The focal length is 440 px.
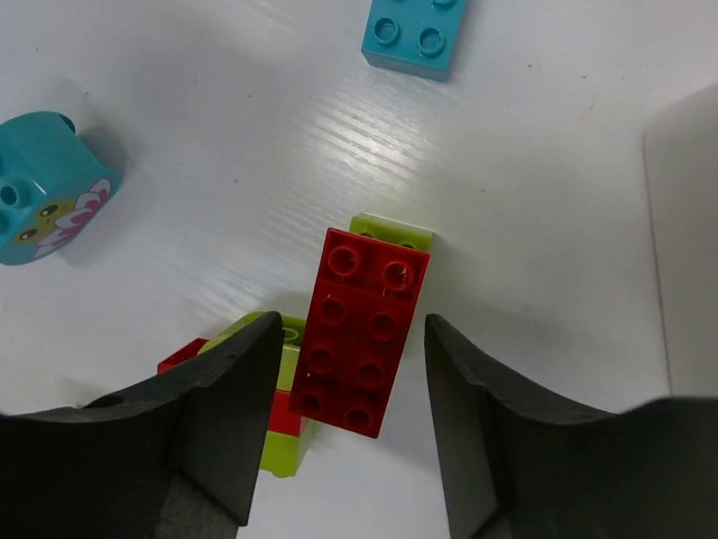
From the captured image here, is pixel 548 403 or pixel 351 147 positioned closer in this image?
pixel 548 403

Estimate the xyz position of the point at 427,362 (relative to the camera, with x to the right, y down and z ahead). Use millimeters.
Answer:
(19, 31, 141)

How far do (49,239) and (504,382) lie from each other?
20.1 cm

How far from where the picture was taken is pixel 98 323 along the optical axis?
21.7 cm

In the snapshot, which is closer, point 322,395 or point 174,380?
point 174,380

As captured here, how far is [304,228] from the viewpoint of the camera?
0.19m

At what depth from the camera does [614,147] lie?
0.17 m

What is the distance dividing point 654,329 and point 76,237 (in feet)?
0.86

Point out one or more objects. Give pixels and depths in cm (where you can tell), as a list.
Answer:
- lime brick [392, 233]
- red brick [361, 330]: 13.5 cm
- white tray [687, 248]: 14.8 cm

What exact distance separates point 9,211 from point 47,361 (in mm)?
95

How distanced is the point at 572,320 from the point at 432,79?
4.44 inches

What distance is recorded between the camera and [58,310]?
0.718 feet

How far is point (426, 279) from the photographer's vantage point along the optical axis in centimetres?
18.7

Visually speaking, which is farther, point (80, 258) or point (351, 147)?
point (80, 258)

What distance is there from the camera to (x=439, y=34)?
149 mm

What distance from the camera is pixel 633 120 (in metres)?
0.16

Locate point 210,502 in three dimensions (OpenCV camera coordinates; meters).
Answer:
(-0.031, 0.047, 0.086)

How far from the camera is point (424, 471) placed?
8.06 inches
